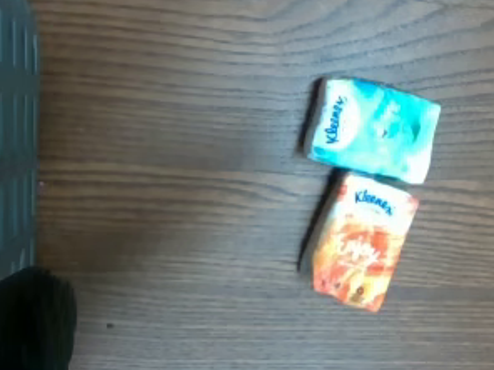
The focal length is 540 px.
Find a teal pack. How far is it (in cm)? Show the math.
Pixel: (371, 134)
Edges: (314, 115), (431, 141)
Size in pixels = √((431 - 314)² + (141 - 115)²) = 120 px
Real size ≈ 7.4 cm
Distance from the camera = focal length · real size / size in pixels = 540 · 7.4 / 120 = 33.3 cm
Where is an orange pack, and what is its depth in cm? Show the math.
Pixel: (359, 239)
Edges: (337, 299), (380, 183)
Size in pixels = √((380 - 337)² + (299 - 183)²) = 124 px
Real size ≈ 7.5 cm
Distance from the camera = focal length · real size / size in pixels = 540 · 7.5 / 124 = 32.7 cm
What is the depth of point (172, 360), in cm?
33.3
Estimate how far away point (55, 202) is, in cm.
31.9
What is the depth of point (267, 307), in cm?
34.5
